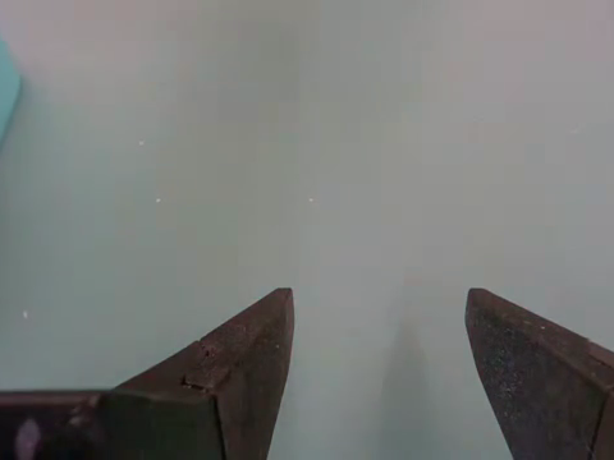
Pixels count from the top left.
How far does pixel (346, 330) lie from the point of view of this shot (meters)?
0.134
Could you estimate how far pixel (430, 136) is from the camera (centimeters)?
17.1
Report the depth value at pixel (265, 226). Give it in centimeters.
14.8
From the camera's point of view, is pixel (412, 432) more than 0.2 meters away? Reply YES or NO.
NO
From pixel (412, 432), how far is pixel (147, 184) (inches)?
4.8
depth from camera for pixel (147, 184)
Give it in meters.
0.152
